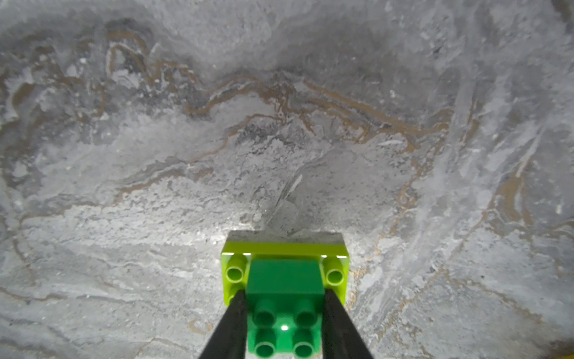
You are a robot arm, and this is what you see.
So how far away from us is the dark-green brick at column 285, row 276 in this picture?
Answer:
92mm.
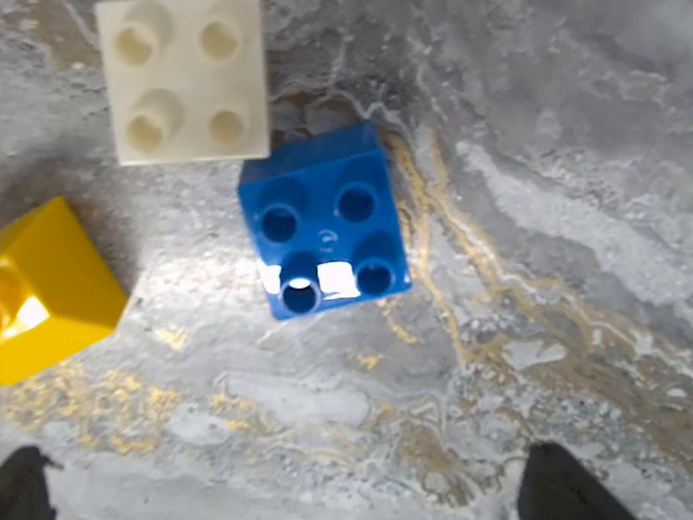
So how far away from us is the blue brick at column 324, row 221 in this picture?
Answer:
127mm.
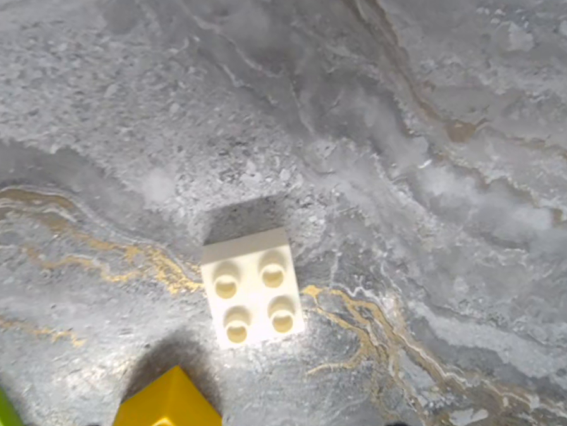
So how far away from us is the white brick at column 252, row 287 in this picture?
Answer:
146mm.
